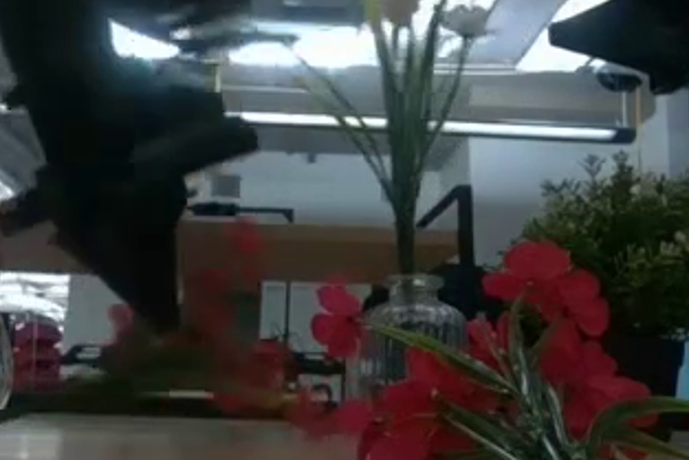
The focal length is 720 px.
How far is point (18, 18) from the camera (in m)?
0.344
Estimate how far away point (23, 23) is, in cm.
34.5
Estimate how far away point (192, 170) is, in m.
0.309
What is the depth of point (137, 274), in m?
0.378
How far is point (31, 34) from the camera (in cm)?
34.5
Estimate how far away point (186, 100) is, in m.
0.398
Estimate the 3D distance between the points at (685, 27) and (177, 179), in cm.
28.1
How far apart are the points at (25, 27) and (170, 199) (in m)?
0.106
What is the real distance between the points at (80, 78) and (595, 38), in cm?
27.7
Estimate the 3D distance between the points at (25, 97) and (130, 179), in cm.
8.4
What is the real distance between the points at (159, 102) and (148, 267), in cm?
8.7
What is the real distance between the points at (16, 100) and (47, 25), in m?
0.043
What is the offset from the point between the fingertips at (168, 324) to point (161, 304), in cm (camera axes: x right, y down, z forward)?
-0.2, -1.1, -1.2
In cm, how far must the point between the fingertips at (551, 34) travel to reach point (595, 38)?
2.5
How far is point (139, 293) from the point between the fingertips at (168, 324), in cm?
2.9
